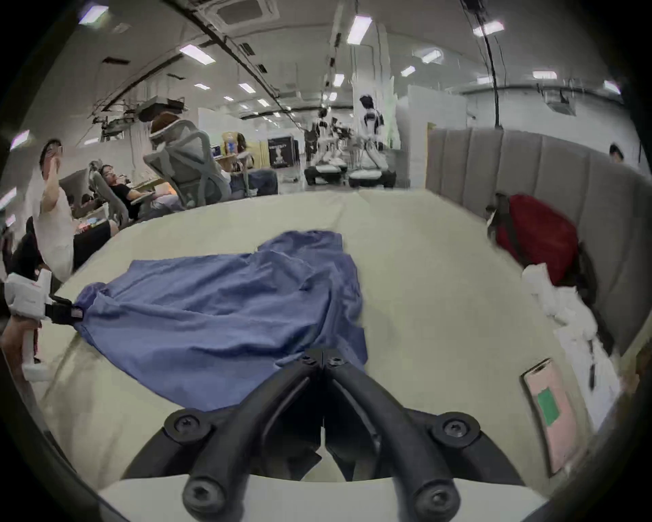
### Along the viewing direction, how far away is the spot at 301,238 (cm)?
About 41.4 centimeters.

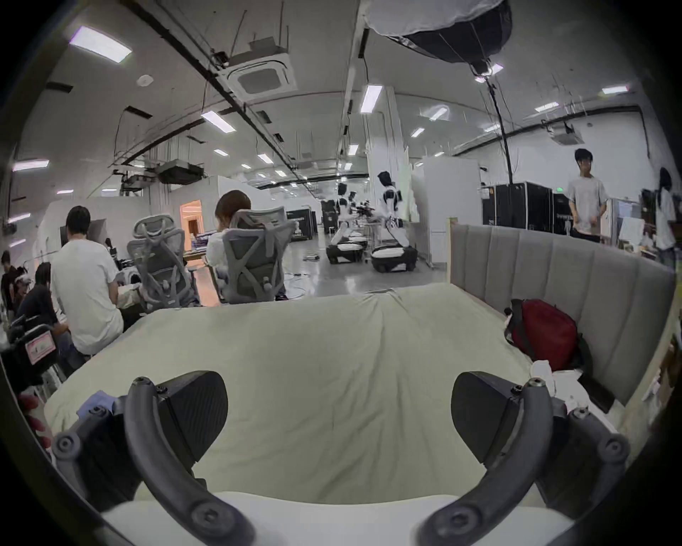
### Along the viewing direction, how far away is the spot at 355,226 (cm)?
About 396.7 centimeters.

